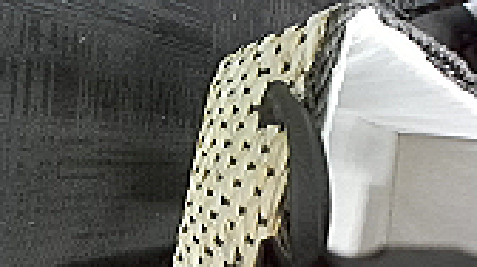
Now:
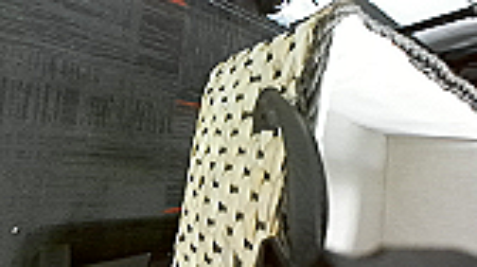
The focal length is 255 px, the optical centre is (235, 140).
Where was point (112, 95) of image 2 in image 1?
[125, 76]
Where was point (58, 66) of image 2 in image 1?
[44, 32]
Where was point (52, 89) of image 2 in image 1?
[37, 67]
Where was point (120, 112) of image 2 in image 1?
[137, 100]
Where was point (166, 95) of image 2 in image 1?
[197, 76]
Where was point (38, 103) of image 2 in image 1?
[16, 89]
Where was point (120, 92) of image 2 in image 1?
[137, 72]
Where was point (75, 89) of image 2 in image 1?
[71, 67]
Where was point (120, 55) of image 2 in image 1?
[134, 18]
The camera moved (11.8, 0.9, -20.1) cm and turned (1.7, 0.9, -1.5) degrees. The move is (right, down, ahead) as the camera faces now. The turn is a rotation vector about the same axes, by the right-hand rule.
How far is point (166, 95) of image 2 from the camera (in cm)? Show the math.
Same point in image 1: (197, 76)
Lens distortion: small
With the camera's turn undone = (197, 76) rotated by (-1.7, -0.9, 1.5) degrees = (195, 83)
Parallax in x = 195 − 166 = 29 px
Pixels from centre = 195 − 235 = -40 px
Depth = (focal length × move right − pixels from centre × move ahead) / parallax = (255 × 11.8 − (-40) × (-20.1)) / 29 = (3009 − 804) / 29 = 2205 / 29 = 76.0 cm
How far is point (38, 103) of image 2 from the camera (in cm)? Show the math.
Same point in image 1: (16, 89)
Lens distortion: small
With the camera's turn undone = (16, 89) rotated by (-1.7, -0.9, 1.5) degrees = (12, 90)
Parallax in x = 12 − 38 = -26 px
Pixels from centre = 12 − 235 = -223 px
Depth = (focal length × move right − pixels from centre × move ahead) / parallax = (255 × 11.8 − (-223) × (-20.1)) / (-26) = (3009 − 4482.3) / (-26) = -1473.3 / (-26) = 56.7 cm
